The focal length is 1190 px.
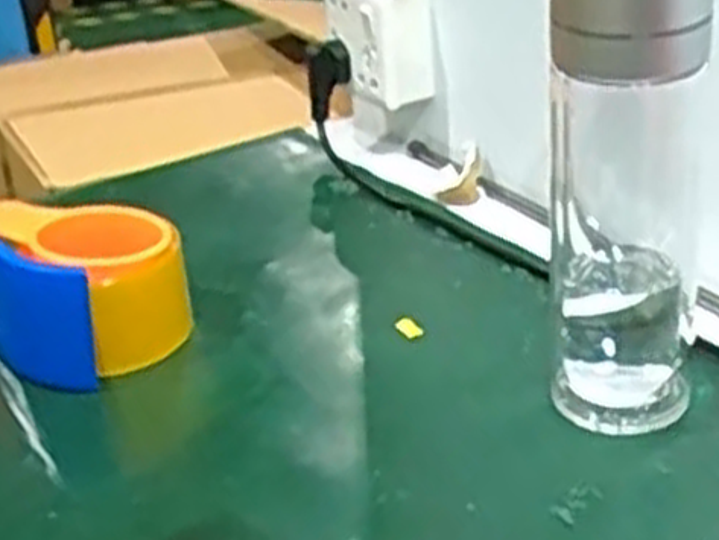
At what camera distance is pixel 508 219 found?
86.9 cm

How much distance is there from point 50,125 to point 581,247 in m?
0.63

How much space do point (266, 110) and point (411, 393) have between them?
55.1 cm

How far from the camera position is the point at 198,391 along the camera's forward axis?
0.66 meters

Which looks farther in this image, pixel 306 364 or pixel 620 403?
pixel 306 364

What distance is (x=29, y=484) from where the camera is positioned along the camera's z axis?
0.59 m

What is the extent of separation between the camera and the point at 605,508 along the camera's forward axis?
53.2 centimetres

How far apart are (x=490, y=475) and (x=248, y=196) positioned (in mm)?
373

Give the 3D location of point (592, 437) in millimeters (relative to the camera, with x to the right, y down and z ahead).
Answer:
(116, 83, 590)

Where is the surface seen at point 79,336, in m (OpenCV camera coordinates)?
(-0.153, 0.037, 0.658)

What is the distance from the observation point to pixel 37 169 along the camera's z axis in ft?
3.40

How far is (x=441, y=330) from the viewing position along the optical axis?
26.78 inches

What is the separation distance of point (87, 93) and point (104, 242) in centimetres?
44.9

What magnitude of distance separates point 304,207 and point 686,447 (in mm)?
374

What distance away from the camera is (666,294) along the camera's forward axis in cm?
57.1

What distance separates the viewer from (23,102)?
1.12m

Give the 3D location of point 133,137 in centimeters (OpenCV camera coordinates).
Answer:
(-20.3, -11.9, 107.7)

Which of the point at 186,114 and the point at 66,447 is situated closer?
the point at 66,447

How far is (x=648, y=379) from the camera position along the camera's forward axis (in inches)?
23.51

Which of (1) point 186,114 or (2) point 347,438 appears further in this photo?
(1) point 186,114

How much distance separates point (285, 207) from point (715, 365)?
0.35m

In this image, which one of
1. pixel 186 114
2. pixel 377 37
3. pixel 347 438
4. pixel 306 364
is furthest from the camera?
pixel 186 114

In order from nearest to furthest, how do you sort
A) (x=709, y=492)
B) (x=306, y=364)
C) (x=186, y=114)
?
(x=709, y=492), (x=306, y=364), (x=186, y=114)
